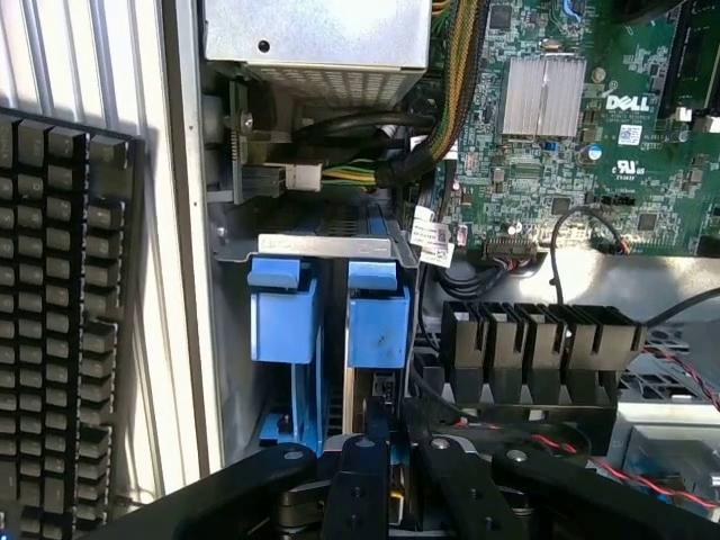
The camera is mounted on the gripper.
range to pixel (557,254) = 30.3 centimetres
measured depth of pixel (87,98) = 28.5 centimetres
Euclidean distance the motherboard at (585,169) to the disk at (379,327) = 19.9 centimetres
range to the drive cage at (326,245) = 14.9 centimetres
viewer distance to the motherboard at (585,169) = 27.6 centimetres
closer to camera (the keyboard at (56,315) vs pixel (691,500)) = pixel (691,500)
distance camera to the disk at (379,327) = 15.8 centimetres
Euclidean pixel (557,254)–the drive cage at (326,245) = 21.3 centimetres
